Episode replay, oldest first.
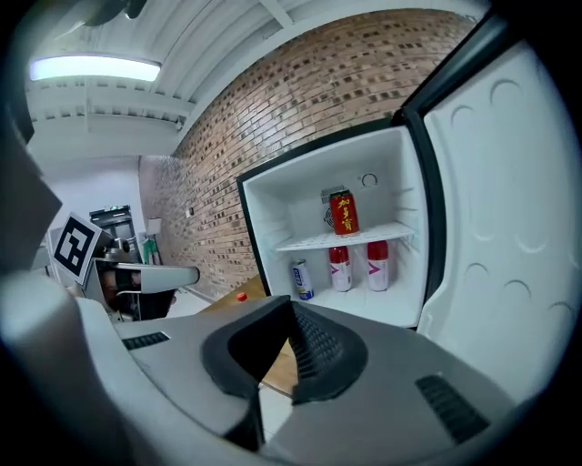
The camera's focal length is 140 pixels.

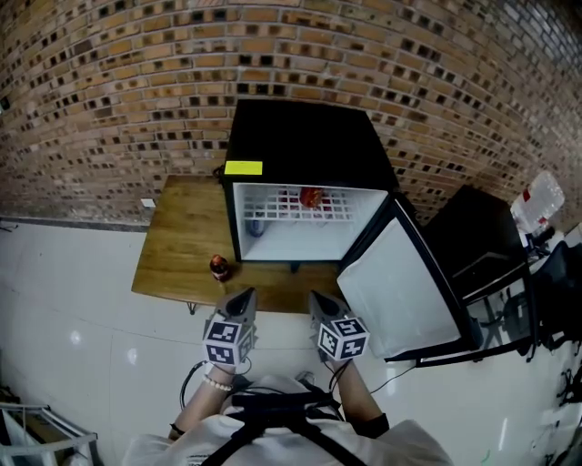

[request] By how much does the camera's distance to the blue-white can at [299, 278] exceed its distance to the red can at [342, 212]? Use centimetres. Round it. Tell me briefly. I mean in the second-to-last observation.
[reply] By about 10 centimetres.
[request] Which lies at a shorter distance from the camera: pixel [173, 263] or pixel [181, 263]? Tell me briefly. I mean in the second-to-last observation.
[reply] Pixel [181, 263] is nearer.
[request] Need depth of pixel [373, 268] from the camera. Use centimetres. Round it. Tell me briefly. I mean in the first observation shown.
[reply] It's roughly 37 centimetres from the lens.
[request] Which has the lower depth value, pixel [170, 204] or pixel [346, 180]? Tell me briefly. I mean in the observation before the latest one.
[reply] Pixel [346, 180] is in front.
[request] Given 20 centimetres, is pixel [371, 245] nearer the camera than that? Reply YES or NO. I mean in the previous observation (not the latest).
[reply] NO
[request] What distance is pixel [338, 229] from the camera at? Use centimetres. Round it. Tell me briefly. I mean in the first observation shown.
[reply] Maybe 34 centimetres.
